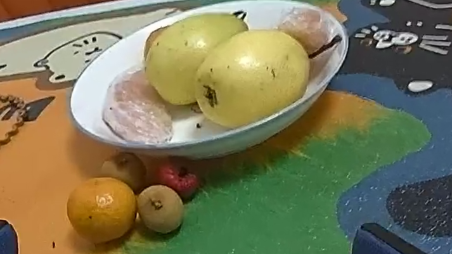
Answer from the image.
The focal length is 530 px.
In this shot, the vertical image direction of the brown fruit at column 161, row 207 with respect to the white plate at column 98, row 74 is down.
Answer: to be horizontally centred in the photo, the white plate at column 98, row 74 moves right.
With the white plate at column 98, row 74 as reference, camera depth of the brown fruit at column 161, row 207: closer.
